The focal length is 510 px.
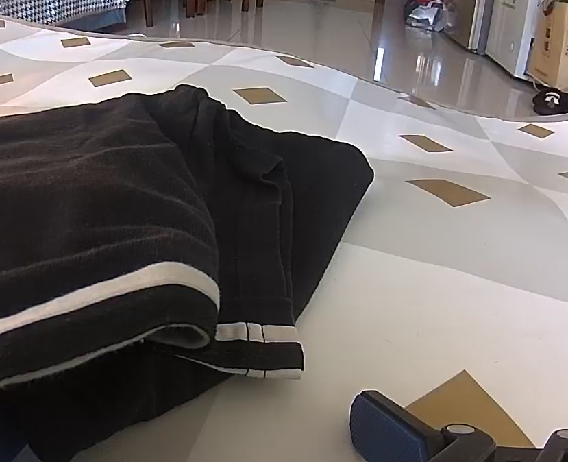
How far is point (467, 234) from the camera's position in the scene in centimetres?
26.8

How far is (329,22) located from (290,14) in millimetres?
254

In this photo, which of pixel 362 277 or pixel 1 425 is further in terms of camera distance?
pixel 362 277

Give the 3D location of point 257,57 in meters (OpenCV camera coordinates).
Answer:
(-0.029, -0.227, 0.646)

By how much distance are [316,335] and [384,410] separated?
0.072 metres

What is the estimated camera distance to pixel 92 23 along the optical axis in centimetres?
174.4

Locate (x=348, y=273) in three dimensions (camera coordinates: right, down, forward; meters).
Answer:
(0.029, 0.018, 0.225)

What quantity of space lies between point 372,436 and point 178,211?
0.078 metres

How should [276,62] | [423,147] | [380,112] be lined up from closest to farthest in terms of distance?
1. [423,147]
2. [380,112]
3. [276,62]

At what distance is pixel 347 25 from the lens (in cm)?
292.5

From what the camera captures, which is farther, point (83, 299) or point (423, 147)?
point (423, 147)

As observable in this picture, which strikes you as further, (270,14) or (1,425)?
(270,14)

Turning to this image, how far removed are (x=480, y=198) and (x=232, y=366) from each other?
223 mm

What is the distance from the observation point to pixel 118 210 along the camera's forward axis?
120mm

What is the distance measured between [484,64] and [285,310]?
269.7 centimetres

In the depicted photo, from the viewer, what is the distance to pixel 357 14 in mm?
3409

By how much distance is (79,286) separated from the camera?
0.097 metres

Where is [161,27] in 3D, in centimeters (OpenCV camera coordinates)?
(-52.5, -94.3, 216.4)

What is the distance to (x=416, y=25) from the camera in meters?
3.305

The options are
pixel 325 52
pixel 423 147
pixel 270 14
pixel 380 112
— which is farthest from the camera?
pixel 270 14

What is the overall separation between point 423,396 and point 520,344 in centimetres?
6.1

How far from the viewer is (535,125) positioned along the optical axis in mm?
652

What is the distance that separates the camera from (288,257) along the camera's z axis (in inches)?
7.88
